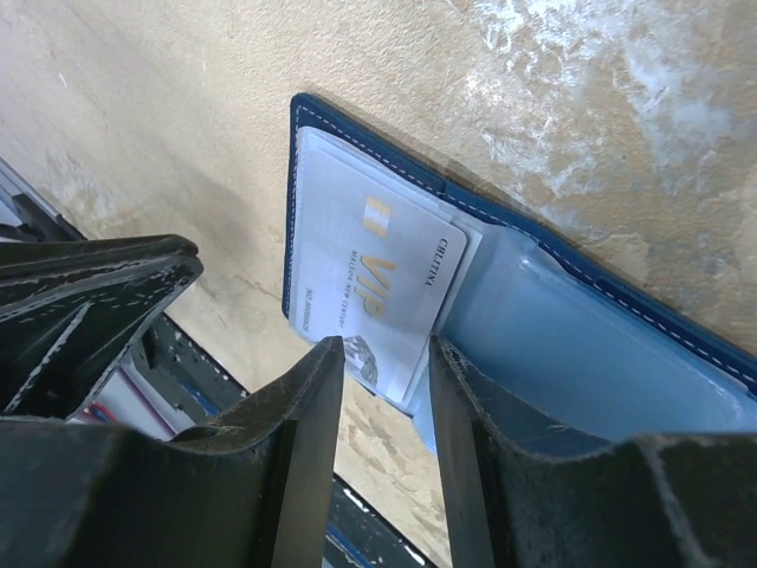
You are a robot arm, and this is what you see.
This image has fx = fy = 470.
Work out how far the gripper fingertips are from the card holder @ column 582, row 346. Measure in cm.
=> 6.2 centimetres
If I'm looking through this camera, how far away is the wallet @ column 400, row 259? Measure in cm.
=> 13.6 centimetres
Are the gripper and the wallet @ column 400, row 259 aligned to within 4 centimetres?
=> yep
